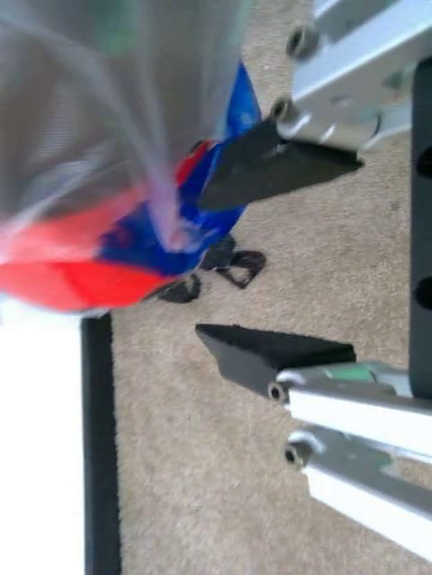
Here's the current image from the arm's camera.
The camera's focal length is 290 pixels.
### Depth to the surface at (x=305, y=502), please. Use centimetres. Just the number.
36.4

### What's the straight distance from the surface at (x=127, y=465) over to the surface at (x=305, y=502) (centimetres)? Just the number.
22.5

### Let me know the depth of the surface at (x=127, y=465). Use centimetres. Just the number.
47.6

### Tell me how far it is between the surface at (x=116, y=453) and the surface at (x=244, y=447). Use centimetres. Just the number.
18.1

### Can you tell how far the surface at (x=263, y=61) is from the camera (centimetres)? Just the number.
51.2

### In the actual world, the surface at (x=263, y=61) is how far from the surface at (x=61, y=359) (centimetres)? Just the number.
57.5

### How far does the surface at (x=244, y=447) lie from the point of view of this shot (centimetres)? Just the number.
40.9

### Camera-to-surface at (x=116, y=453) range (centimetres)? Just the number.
48.6

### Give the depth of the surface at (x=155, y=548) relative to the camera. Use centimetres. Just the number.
43.1

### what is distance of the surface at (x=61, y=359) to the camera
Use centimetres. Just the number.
46.5

